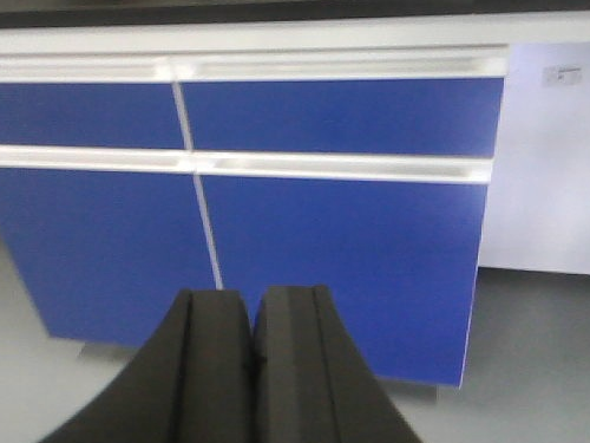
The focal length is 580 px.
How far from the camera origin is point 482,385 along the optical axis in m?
1.13

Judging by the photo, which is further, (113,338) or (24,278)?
(113,338)

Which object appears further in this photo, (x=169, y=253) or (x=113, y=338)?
(x=113, y=338)

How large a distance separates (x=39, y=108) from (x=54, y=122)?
2.8 cm

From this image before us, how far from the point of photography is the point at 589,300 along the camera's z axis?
49.58 inches

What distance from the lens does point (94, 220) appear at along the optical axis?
0.92m

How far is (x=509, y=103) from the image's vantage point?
3.411 feet

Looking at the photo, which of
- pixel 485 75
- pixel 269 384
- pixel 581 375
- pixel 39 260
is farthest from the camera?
pixel 581 375

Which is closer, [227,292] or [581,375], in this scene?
[227,292]

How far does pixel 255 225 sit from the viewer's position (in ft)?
2.83

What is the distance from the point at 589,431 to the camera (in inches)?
41.08

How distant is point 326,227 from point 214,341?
2.438 feet

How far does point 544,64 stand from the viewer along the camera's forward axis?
3.233 feet

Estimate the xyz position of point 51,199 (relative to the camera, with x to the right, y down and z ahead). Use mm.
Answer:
(-389, -35, 907)

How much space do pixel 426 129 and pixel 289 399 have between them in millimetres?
658

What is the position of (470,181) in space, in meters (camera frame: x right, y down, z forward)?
(0.218, -0.051, 0.748)

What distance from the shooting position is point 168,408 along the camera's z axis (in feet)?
0.26

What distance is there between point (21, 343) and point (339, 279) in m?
0.79

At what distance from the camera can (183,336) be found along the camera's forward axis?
9.9 centimetres

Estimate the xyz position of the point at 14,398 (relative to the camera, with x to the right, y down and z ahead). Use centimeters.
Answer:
(-56.6, 35.7, 117.4)

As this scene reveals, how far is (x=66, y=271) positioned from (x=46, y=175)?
21.7cm

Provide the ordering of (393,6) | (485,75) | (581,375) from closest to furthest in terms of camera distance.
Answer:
(393,6)
(485,75)
(581,375)

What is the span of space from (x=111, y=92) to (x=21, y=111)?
153mm
